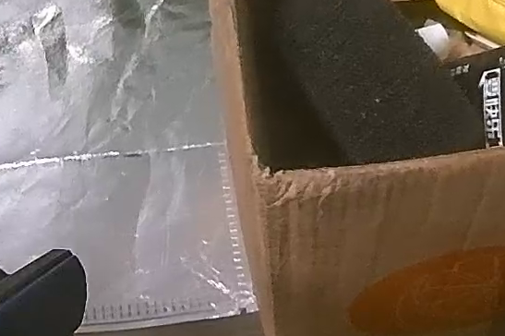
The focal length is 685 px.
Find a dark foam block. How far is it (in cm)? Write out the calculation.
Pixel: (367, 77)
Opposite edges: (317, 119), (426, 45)
Span in pixels = √((426 - 317)² + (119 - 45)²) = 132 px
Actual span ≈ 4.7 cm
Depth = focal length × actual span / span in pixels = 685 × 4.7 / 132 = 24.4 cm
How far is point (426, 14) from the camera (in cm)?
34.8
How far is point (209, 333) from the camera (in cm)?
32.7
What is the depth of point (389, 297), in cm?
22.6
